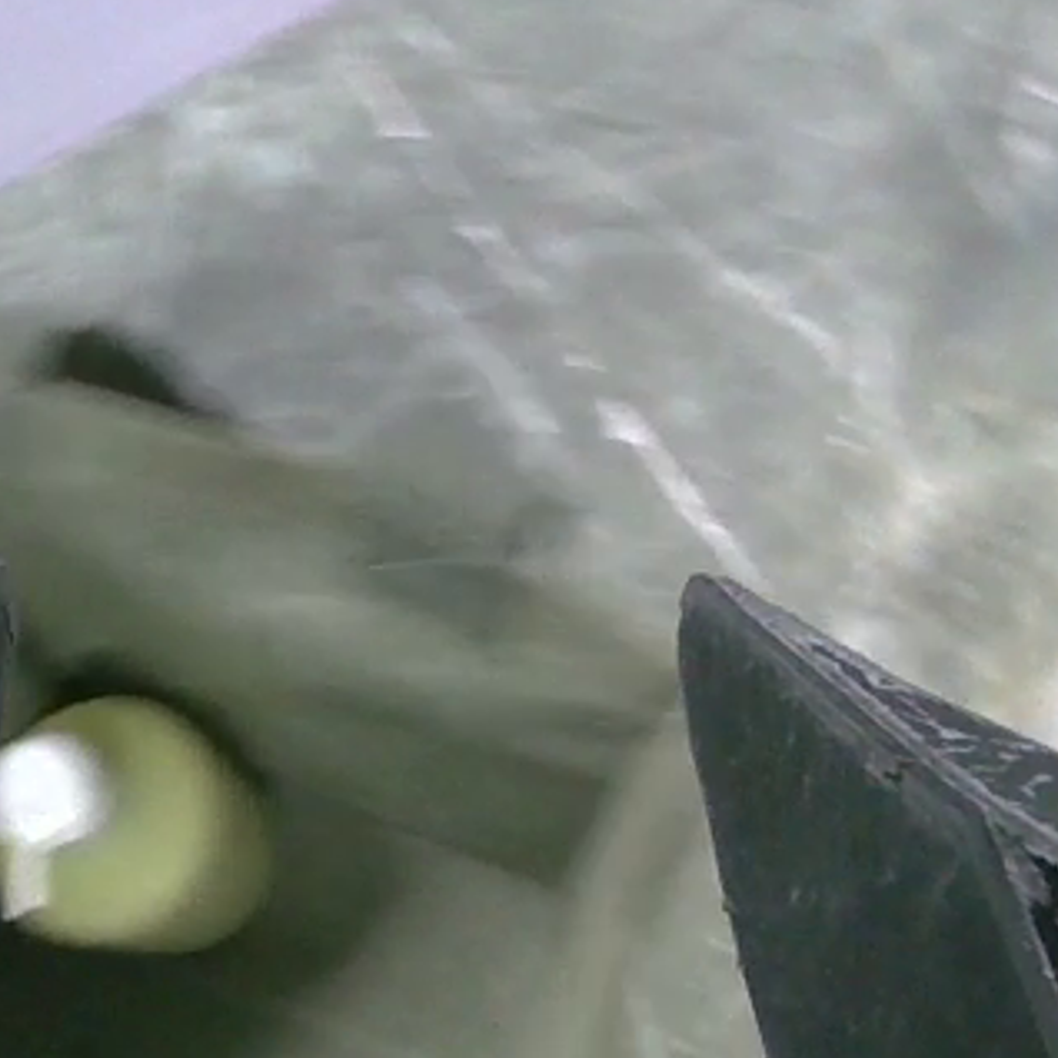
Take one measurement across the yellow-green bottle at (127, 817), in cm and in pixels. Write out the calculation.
Physical size ≈ 7.8 cm
Opposite edges: (115, 950), (138, 698)
Apparent size = sqrt((138 - 115)^2 + (950 - 698)^2) = 253 px
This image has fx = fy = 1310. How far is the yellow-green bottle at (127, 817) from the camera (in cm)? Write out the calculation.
Depth = focal length * physical size / apparent size = 1310 * 7.8 / 253 = 40.4 cm
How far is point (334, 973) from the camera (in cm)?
49.7
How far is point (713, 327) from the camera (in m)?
0.584
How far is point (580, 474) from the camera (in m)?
0.565
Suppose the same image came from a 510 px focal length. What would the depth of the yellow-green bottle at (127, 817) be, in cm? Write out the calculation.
Depth = focal length * physical size / apparent size = 510 * 7.8 / 253 = 15.7 cm
